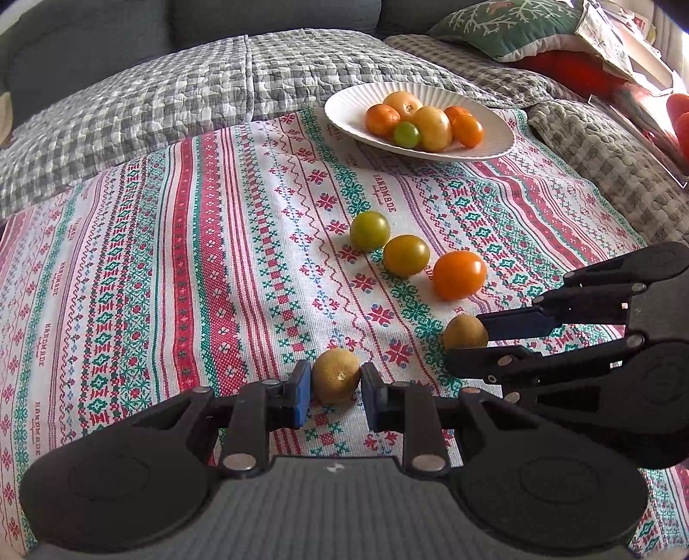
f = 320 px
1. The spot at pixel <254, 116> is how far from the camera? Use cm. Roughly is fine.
34 cm
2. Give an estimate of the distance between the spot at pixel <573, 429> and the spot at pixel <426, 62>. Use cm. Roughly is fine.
55 cm
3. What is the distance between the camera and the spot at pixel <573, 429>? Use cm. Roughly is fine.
7 cm
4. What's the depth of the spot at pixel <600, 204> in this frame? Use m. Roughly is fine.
0.28 m
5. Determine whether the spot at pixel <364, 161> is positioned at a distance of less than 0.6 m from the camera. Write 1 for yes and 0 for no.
1
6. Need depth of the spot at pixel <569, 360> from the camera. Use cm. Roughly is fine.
10 cm
